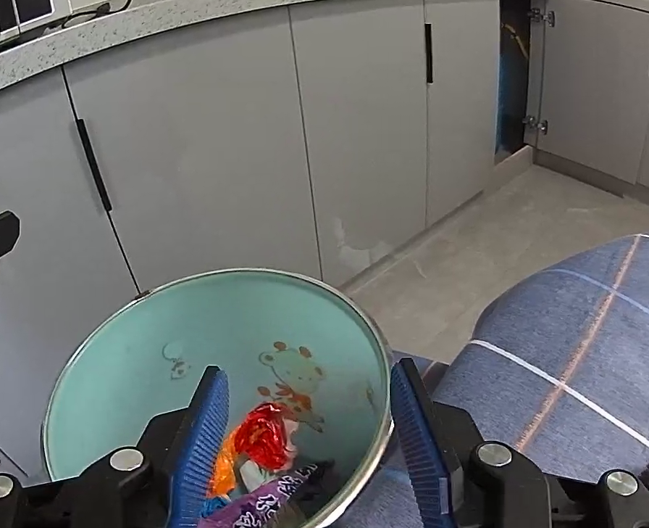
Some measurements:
Q: What's the spatial distance between pixel (410, 113) and pixel (28, 211)? Measure in m.
A: 0.838 m
Q: Is pixel (35, 494) or pixel (529, 360) the nearer one?
A: pixel (35, 494)
Q: How much distance separates the camera from pixel (388, 231)? Measure in m.
A: 1.156 m
Q: Next, the distance between pixel (546, 31) and pixel (35, 494). Measure in m.
A: 1.846 m
Q: Is pixel (410, 113) out past 0.43 m from the camera? True or false?
A: true
Q: Does pixel (28, 211) sit beyond the 0.9 m mark from the camera? True or false?
A: false
Q: Let me know the depth of pixel (546, 31). Measure in m.
A: 1.383 m
